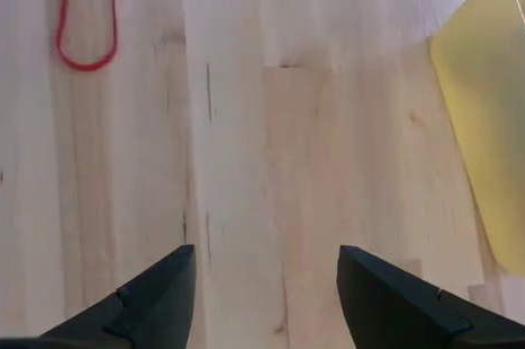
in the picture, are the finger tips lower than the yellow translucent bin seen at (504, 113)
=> Yes.
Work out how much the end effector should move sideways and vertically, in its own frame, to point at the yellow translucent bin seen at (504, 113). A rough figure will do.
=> Right by 13 centimetres and up by 3 centimetres.
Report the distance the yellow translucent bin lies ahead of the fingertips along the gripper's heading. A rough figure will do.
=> Approx. 11 centimetres.
